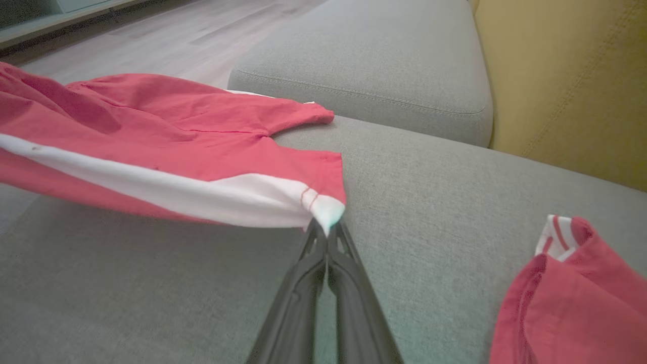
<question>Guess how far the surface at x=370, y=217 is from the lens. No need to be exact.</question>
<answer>21cm</answer>
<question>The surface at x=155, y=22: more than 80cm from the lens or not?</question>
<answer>Yes</answer>
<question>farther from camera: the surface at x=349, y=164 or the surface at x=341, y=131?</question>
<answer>The surface at x=341, y=131</answer>
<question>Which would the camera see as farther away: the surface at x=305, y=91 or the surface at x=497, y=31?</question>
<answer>The surface at x=497, y=31</answer>
